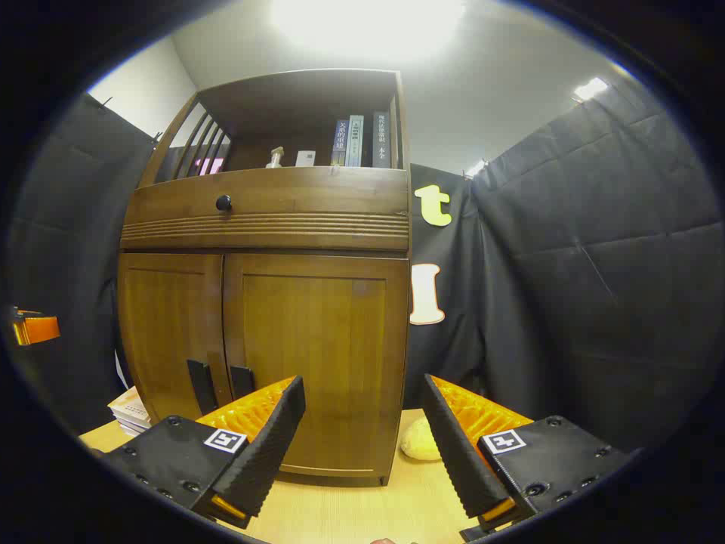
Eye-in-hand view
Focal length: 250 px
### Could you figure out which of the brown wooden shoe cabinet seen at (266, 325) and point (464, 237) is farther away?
Point (464, 237).

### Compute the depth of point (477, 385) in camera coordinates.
89.8 cm.

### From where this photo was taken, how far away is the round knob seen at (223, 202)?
31.2 cm.

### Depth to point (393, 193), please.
33.8 cm.

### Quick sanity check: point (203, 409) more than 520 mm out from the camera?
No.

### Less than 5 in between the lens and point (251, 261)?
No.

